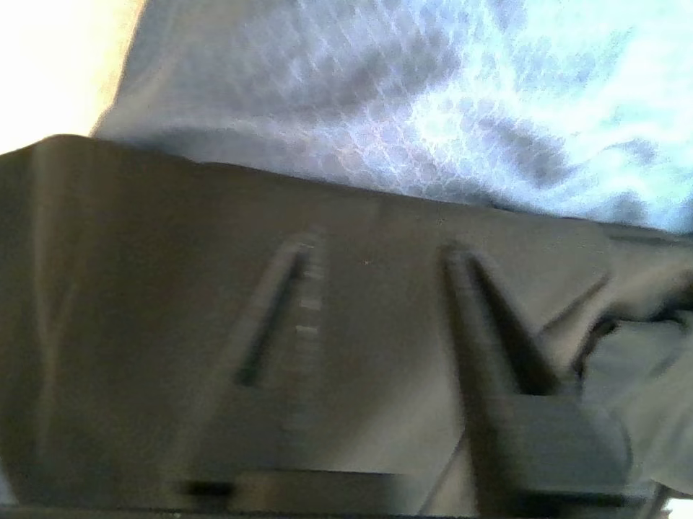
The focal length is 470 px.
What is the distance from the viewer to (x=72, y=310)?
0.634 ft

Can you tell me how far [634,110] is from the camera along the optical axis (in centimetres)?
21.2

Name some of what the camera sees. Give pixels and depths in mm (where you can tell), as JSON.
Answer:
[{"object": "dark garment", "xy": [135, 288], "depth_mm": 187}, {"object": "bed", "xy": [388, 94]}]

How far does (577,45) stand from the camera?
181 mm

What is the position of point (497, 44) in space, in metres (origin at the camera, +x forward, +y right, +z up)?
(0.166, 0.053, 0.076)

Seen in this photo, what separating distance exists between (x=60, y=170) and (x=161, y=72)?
6.5 centimetres

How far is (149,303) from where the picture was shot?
18.4cm

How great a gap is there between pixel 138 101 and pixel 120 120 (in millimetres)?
12

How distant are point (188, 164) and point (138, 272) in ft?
0.154

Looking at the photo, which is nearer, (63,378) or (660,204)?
(63,378)

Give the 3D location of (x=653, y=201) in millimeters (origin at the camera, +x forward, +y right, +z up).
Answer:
(257, 168, 32)

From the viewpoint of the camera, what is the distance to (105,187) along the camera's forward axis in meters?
0.190

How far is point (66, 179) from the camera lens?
0.645 feet

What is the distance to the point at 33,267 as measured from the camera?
19.8cm

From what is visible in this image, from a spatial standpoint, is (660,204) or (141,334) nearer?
(141,334)

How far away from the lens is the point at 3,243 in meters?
0.201

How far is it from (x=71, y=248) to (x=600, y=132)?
233 mm

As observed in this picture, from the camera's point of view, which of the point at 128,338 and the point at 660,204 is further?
the point at 660,204
